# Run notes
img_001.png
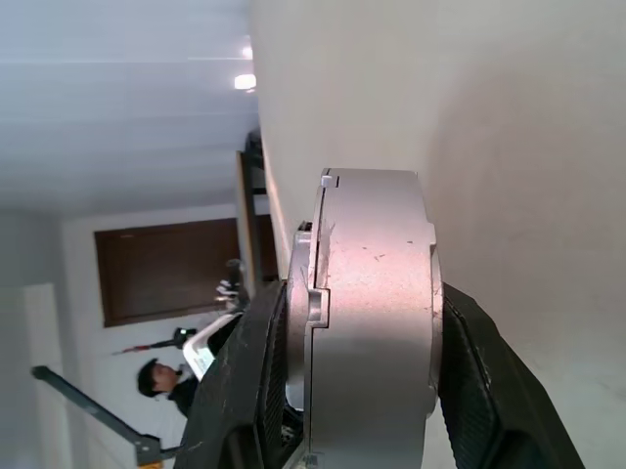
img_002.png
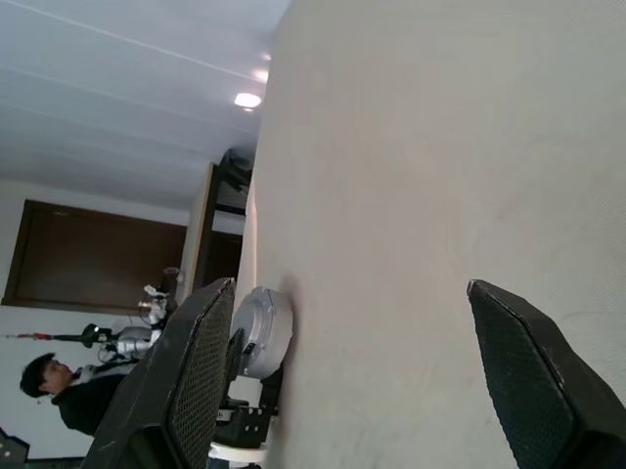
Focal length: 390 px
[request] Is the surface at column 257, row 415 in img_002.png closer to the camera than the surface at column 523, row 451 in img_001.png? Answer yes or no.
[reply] no
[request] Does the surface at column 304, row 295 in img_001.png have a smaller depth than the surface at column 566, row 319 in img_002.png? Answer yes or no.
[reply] yes
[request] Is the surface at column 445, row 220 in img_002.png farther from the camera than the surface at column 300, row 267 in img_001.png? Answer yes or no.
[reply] yes
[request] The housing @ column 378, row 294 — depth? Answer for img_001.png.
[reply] approx. 7.6 cm
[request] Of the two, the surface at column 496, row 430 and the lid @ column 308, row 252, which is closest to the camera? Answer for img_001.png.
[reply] the surface at column 496, row 430
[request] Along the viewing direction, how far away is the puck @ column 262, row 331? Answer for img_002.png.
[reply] approx. 41.5 cm
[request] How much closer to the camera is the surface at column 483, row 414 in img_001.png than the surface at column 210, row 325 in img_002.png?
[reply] 2.0 cm
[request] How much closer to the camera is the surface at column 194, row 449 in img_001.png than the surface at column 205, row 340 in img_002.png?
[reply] 2.1 cm
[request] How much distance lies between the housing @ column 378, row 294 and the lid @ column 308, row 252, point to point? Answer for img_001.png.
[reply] approx. 1.8 cm
